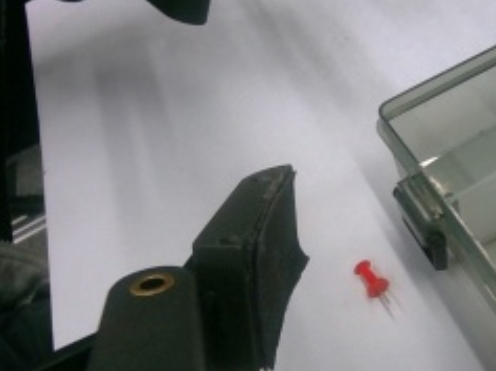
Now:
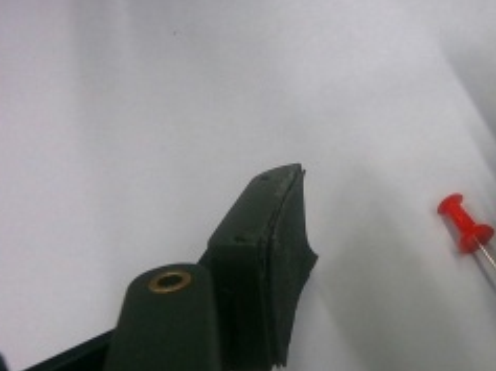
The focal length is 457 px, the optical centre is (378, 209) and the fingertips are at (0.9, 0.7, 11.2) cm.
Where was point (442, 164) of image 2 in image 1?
[357, 241]
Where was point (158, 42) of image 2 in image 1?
[169, 177]
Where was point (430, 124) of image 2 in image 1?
[349, 216]
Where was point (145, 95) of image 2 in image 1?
[164, 215]
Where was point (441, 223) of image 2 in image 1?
[358, 280]
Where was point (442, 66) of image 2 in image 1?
[358, 176]
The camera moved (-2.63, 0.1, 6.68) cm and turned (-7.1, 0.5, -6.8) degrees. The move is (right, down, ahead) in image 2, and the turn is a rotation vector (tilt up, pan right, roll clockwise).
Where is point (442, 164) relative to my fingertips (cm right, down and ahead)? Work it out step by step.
Match in image 1: (357, 241)
Lens distortion: small
Without the rotation = (357, 241) rotated by (7.1, -0.5, 6.8) degrees = (353, 181)
Parallax in x = 353 - 442 = -89 px
Pixels from centre = 353 - 378 = -25 px
Depth = (focal length * move right - pixels from centre * move ahead) / parallax = (457 * (-2.63) - (-25) * 6.68) / (-89) = (-1201.91 - (-167)) / (-89) = -1034.91 / (-89) = 11.6 cm
Right of the camera = (x - centre x) * depth / focal length = (442 - 378) * 11.6 / 457 = 1.6 cm
Down from the camera = (y - centre y) * depth / focal length = (164 - 209) * 11.6 / 457 = -1.1 cm
From the fingertips = (right, down, depth) - fingertips = (1.6, -1.1, 11.6) - (0.9, 0.7, 11.2) = (0.7, -1.8, 0.4) cm
Between the fingers? maybe
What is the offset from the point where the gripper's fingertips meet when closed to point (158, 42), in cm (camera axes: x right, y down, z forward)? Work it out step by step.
Match in image 1: (169, 177)
Lens distortion: small
Without the rotation = (169, 177) rotated by (7.1, -0.5, 6.8) degrees = (169, 94)
Parallax in y = 94 - 42 = 52 px
Pixels from centre = 94 - 209 = -115 px
Depth = (focal length * move down - pixels from centre * move ahead) / parallax = (457 * 0.1 - (-115) * 6.68) / 52 = (45.7 - (-768.2)) / 52 = 813.9 / 52 = 15.7 cm
Right of the camera = (x - centre x) * depth / focal length = (158 - 378) * 15.7 / 457 = -7.6 cm
Down from the camera = (y - centre y) * depth / focal length = (42 - 209) * 15.7 / 457 = -5.7 cm
From the fingertips = (right, down, depth) - fingertips = (-7.6, -5.7, 15.7) - (0.9, 0.7, 11.2) = (-8.5, -6.4, 4.5) cm
Between the fingers? no
